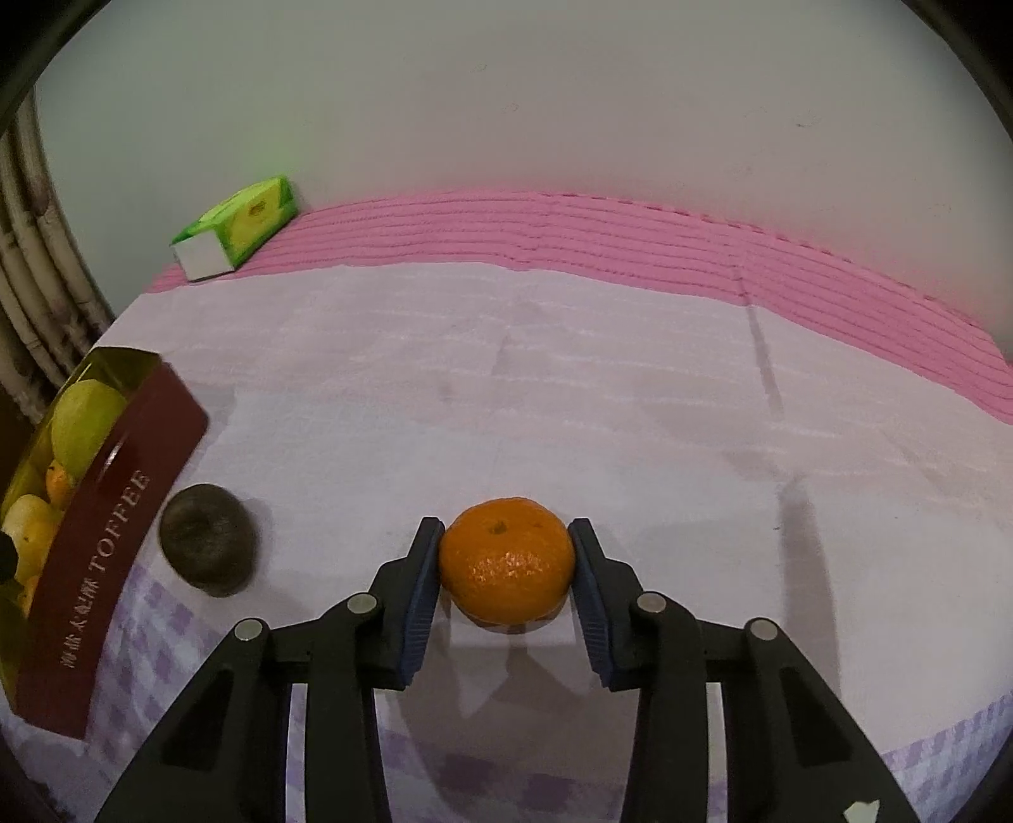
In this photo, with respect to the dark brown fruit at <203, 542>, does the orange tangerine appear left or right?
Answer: Right.
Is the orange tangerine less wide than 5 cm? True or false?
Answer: True.
